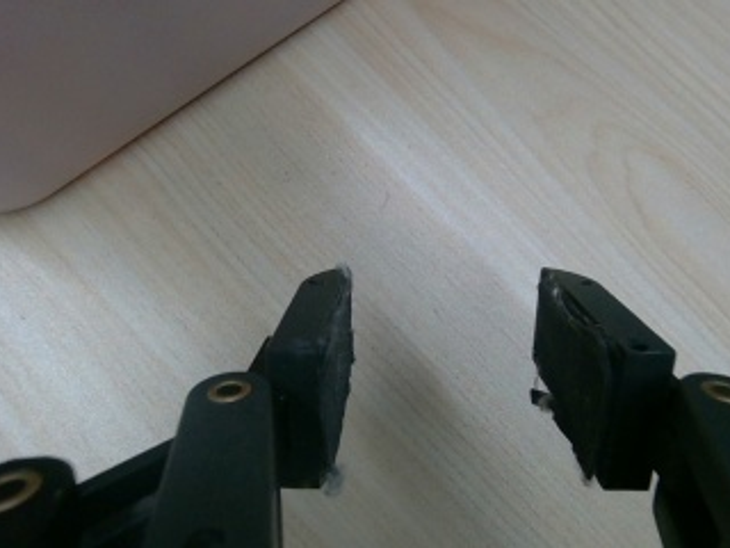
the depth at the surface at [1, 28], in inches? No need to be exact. 4 inches
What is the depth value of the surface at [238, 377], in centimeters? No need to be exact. 7 centimeters
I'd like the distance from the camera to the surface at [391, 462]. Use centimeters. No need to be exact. 12 centimeters
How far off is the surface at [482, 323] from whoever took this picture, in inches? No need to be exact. 5 inches
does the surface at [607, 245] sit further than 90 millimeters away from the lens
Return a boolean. true
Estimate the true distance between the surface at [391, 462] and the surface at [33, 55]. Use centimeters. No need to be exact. 12 centimeters
